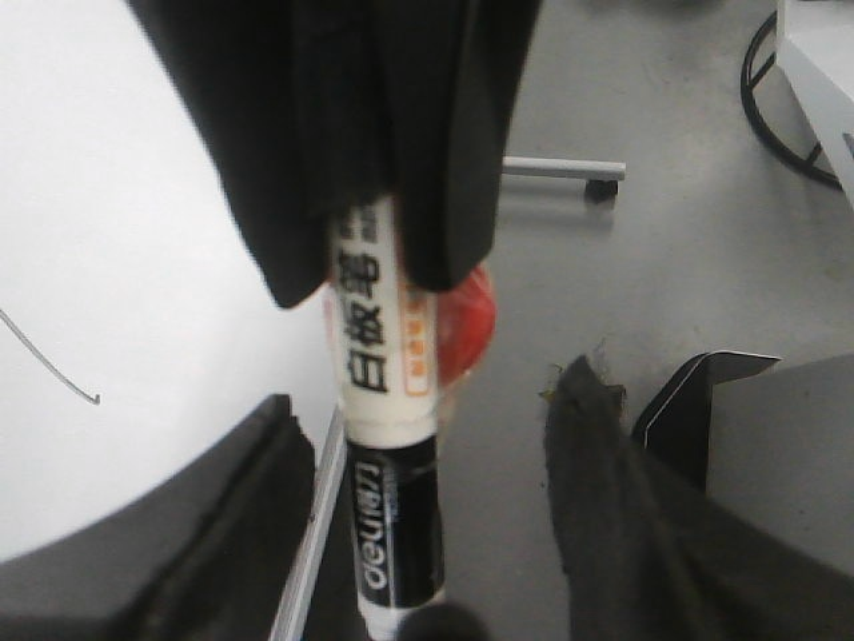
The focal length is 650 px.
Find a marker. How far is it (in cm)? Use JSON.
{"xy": [380, 317], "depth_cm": 9.1}
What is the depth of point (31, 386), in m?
0.304
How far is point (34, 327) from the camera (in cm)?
30.6
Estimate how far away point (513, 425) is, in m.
1.098
